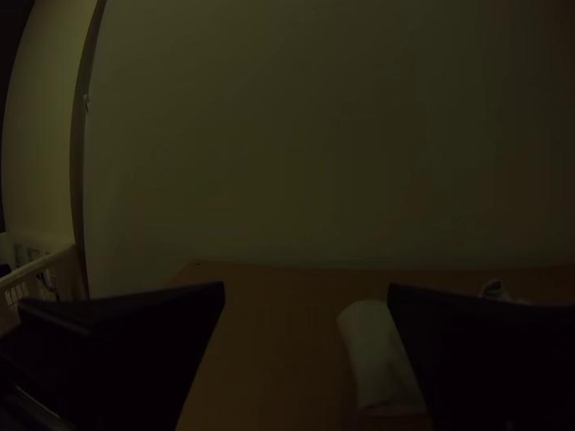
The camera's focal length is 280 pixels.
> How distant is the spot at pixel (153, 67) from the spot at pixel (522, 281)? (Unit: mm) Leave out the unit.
994
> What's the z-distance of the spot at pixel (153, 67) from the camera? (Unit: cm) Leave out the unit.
53.9
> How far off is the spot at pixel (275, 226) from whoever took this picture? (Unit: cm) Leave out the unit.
59.1
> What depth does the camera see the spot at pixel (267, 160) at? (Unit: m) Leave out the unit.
0.565
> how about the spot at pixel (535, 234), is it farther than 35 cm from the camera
Yes
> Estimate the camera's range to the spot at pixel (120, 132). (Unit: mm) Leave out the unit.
573
